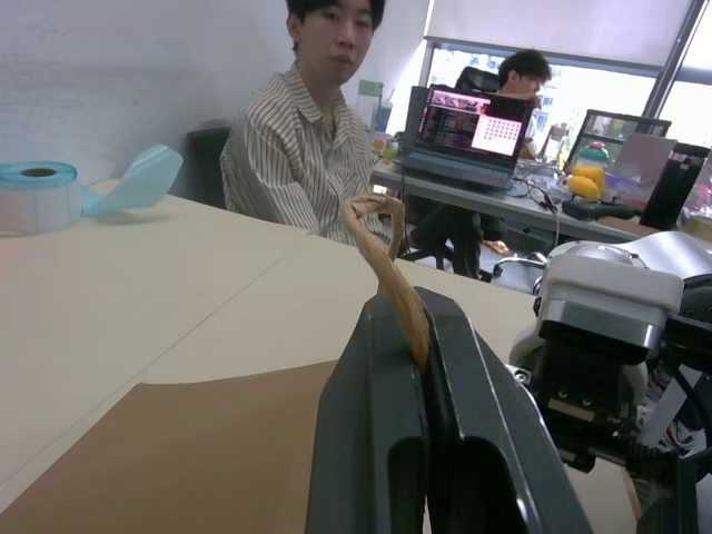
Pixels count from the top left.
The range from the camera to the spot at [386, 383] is 6.1 cm.
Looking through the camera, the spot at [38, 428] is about 31.1 cm away.
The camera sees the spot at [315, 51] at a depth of 86.9 cm.
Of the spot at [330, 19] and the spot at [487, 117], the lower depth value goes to the spot at [330, 19].
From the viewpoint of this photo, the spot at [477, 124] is 121.9 cm away.
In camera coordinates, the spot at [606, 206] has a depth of 109.7 cm.
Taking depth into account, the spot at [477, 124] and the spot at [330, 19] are 54.7 cm apart.
